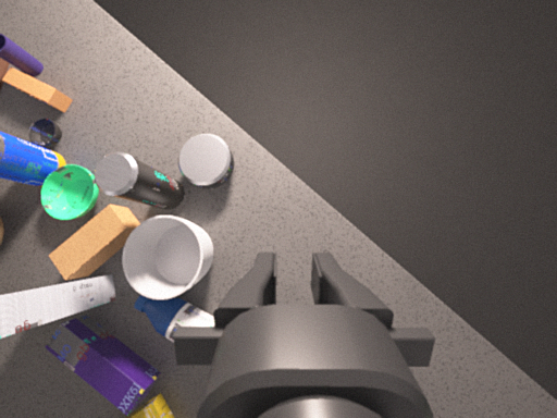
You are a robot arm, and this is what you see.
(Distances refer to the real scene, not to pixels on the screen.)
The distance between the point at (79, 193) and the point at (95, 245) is 12 centimetres.
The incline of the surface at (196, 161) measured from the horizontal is 0 degrees.
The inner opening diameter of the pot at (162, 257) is 11 centimetres.
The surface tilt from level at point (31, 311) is 90 degrees.
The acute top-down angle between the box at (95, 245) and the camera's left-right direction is 41 degrees.
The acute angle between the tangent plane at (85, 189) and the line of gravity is 90 degrees.
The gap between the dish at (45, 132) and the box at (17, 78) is 2 centimetres.
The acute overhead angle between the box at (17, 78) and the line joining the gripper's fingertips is 26 degrees.
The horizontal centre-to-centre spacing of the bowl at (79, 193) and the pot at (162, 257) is 21 centimetres.
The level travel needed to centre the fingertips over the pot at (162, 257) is 18 centimetres.
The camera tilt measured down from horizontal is 82 degrees.
